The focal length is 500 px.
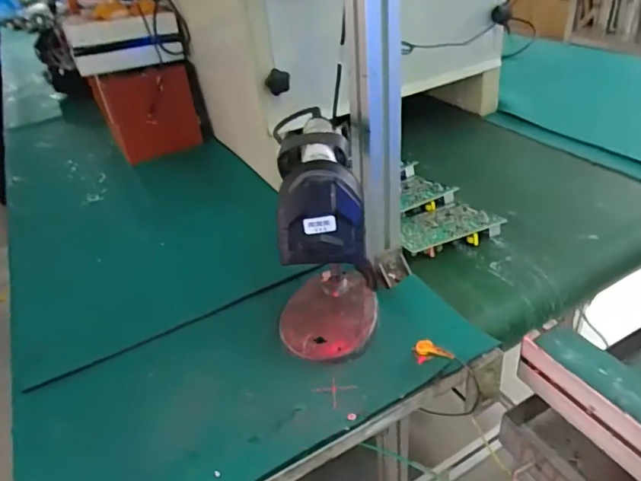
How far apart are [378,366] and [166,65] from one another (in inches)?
28.10

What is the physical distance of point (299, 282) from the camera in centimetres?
62.6

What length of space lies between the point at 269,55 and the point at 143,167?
0.408 m

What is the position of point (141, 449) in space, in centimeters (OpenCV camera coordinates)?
(-15.7, 18.4, 44.1)

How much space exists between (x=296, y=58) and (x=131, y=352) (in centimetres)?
45.6

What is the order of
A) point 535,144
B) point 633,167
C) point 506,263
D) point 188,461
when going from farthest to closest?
point 535,144 > point 633,167 > point 506,263 > point 188,461

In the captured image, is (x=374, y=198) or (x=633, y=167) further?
(x=633, y=167)

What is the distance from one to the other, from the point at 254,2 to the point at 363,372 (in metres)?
0.495

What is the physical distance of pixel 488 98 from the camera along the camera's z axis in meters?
0.952

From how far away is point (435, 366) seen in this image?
1.608 ft

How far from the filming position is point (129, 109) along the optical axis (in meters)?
0.934

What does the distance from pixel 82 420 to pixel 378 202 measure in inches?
14.79

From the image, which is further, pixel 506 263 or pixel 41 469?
pixel 506 263

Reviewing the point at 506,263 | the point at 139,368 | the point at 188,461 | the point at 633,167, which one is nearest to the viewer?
the point at 188,461

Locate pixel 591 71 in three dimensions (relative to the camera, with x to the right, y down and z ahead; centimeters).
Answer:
(58.7, -36.7, 108.3)

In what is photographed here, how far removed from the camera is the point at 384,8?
1.517ft

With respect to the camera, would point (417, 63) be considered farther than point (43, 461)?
Yes

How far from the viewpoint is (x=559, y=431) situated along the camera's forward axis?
0.536 meters

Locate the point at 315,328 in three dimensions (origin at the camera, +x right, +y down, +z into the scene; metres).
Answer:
(-0.005, 0.094, 0.536)

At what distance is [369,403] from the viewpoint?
1.530 feet

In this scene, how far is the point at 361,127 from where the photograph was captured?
529mm

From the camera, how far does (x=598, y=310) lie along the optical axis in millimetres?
1088

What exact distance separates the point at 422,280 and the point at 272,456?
27.4cm
